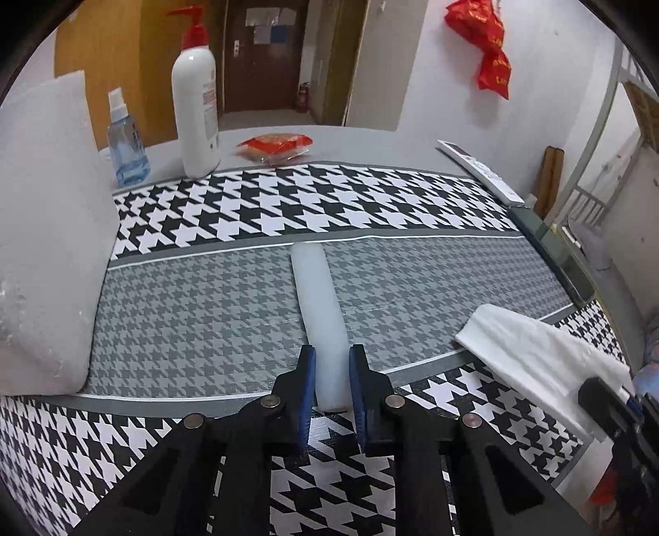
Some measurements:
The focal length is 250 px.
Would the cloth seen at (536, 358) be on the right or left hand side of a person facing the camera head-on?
left

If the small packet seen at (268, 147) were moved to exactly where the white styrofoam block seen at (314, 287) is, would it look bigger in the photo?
yes

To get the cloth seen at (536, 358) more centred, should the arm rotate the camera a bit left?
no

